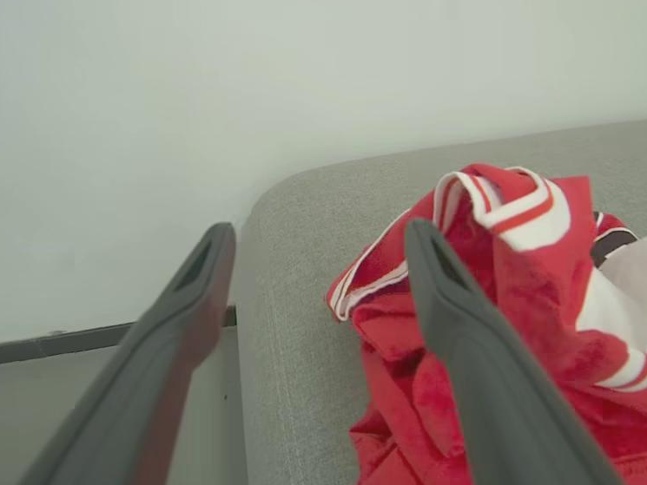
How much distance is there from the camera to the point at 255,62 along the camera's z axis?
43.0cm

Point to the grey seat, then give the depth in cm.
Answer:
(297,429), 26.5 cm

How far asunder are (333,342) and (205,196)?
1.031 feet

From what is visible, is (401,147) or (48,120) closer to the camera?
(48,120)

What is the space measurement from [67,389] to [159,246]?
0.922 feet

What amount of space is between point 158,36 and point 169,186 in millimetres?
180

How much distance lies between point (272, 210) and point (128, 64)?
0.206 metres

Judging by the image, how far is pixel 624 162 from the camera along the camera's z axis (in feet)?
1.358

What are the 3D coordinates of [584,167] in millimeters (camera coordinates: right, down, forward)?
(240, -69, 404)

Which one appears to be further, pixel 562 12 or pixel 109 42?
pixel 562 12

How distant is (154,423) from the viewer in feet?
0.217

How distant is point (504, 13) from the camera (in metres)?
0.441

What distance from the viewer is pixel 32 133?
0.438 m

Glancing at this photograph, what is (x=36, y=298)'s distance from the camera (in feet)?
1.958

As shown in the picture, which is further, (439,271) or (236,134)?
(236,134)

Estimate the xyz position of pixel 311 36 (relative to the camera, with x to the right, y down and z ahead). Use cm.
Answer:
(-1.1, -20.7, 42.1)

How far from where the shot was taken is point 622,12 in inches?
18.16

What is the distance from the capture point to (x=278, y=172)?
0.527 m
